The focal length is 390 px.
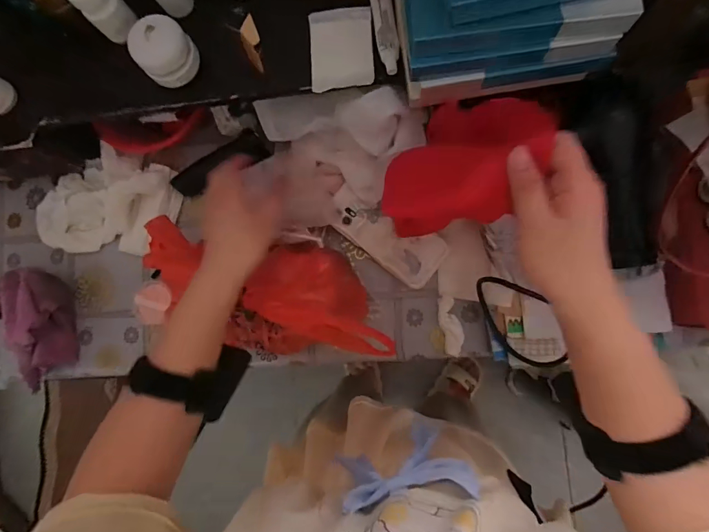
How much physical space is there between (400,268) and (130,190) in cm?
38.8

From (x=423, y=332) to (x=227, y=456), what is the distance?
0.963m

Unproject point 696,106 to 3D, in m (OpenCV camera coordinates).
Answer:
(0.357, -0.167, 0.407)

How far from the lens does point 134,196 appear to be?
0.545 meters

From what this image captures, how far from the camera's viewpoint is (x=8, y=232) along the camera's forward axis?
60.5 centimetres

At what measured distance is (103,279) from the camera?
58.7 cm

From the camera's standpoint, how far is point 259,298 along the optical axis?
448 millimetres

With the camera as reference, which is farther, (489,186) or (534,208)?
(489,186)

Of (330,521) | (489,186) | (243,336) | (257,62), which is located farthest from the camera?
(243,336)

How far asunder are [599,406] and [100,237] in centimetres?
64.3

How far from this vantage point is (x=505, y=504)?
26.7cm

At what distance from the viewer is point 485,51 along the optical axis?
1.183 ft

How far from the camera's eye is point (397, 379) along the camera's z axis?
1.224 meters

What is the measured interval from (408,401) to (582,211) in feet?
3.530

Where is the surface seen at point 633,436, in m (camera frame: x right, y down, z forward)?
(0.178, 0.109, 0.249)

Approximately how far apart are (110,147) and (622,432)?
2.193 ft

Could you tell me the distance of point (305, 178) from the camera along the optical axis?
0.513m

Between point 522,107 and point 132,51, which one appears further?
point 132,51

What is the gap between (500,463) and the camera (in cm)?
44.6

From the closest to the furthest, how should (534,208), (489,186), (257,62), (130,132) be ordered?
(534,208)
(489,186)
(257,62)
(130,132)

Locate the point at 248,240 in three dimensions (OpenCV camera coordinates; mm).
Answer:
(-95, -23, 352)

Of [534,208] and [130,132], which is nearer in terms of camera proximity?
[534,208]
